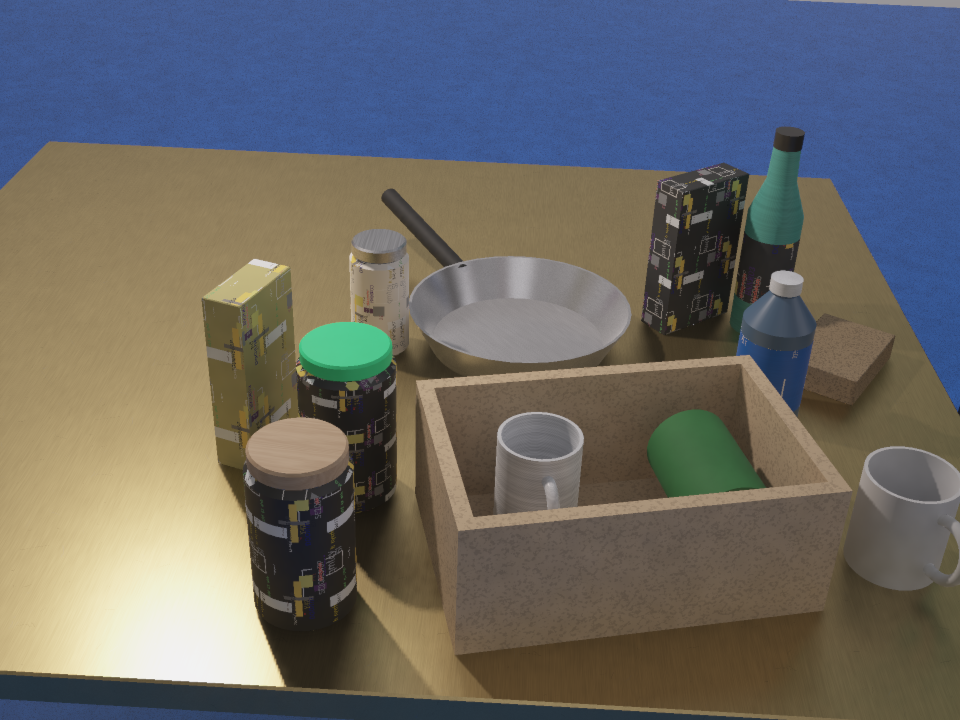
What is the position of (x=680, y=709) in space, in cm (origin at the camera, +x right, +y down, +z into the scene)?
(14.5, 25.2, 85.1)

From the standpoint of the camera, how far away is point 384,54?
430.9cm

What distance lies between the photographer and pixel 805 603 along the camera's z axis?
936 millimetres

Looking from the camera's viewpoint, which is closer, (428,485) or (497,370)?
(428,485)

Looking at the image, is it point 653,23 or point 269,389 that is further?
point 653,23

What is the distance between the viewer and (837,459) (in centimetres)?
112.4

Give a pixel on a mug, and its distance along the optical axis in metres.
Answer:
(902, 526), 0.937 metres

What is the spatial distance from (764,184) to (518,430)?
1.487 feet

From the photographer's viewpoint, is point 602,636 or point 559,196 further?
point 559,196

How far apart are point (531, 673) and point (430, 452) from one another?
188 millimetres

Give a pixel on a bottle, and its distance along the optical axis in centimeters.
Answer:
(780, 336), 111.3 centimeters

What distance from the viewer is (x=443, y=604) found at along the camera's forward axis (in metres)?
0.929

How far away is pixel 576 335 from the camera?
1.303 metres

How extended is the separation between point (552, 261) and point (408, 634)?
0.581m

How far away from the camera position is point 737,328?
4.361ft

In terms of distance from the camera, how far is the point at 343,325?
1.008 meters

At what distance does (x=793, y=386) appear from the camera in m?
1.145

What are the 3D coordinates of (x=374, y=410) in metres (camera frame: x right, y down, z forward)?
(-0.087, 0.042, 0.977)

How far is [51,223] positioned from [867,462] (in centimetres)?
105.9
